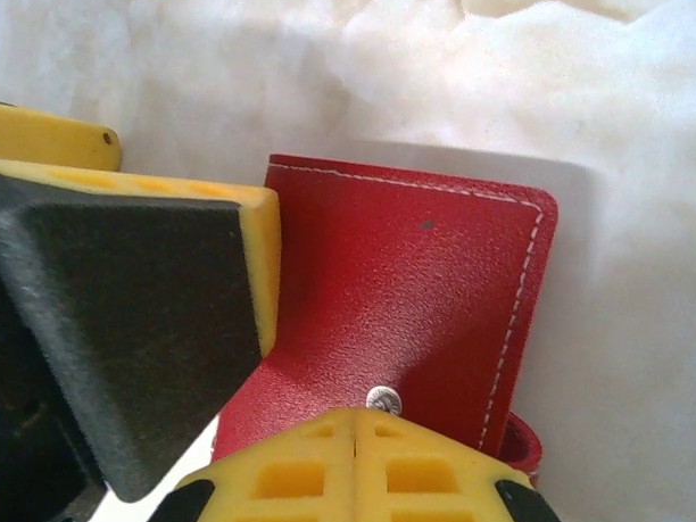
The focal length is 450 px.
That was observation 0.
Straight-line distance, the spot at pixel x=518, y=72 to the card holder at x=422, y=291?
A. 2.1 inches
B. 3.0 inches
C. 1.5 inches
A
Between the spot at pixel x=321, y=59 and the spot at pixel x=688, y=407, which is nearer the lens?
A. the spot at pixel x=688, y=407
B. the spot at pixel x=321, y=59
A
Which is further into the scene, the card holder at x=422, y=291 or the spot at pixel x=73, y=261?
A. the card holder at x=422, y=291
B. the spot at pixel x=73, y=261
A
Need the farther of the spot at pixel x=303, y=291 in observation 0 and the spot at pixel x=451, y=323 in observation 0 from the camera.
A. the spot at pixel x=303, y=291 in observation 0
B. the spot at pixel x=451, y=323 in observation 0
A
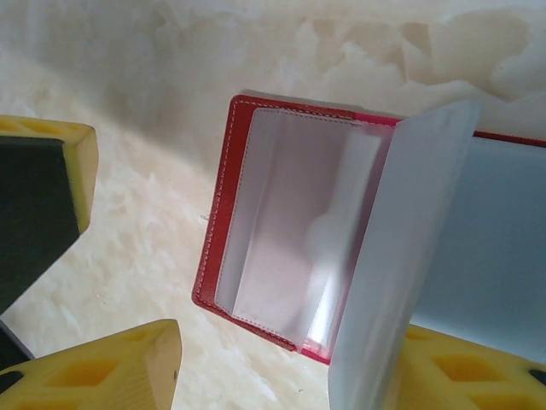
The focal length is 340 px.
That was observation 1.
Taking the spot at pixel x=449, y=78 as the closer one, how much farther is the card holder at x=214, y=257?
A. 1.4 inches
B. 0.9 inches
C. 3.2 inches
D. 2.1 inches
D
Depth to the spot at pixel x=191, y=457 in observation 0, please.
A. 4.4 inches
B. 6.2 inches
B
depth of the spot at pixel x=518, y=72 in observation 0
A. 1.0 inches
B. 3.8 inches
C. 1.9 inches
B
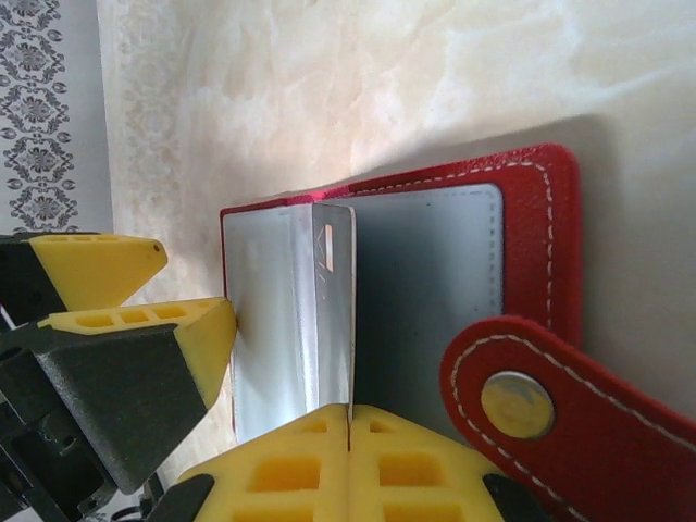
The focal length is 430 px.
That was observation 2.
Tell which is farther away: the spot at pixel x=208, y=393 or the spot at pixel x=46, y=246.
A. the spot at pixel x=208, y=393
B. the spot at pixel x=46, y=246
B
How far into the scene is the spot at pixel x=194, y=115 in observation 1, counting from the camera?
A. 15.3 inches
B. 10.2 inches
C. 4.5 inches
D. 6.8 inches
D
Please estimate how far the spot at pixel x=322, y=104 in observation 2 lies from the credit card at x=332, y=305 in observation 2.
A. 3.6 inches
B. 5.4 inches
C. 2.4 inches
C
